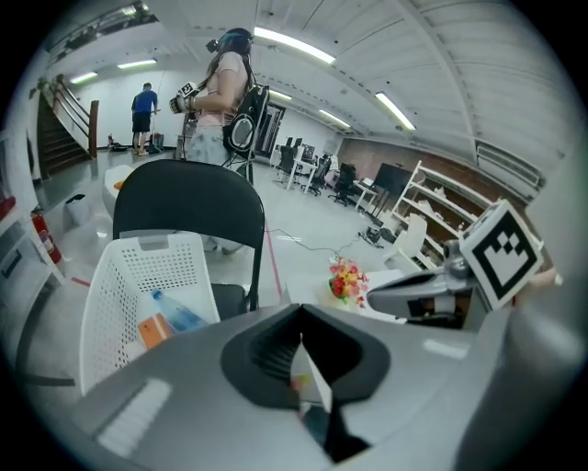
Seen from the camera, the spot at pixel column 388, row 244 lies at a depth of 2.67 m.
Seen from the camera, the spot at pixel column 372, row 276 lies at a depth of 0.77 m.
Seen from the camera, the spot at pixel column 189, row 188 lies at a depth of 0.29 m.
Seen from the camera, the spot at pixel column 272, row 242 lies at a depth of 1.44 m.
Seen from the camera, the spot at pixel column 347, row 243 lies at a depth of 2.03 m.
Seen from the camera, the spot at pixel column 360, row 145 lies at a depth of 4.87 m.
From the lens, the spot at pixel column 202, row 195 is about 0.30 m away.
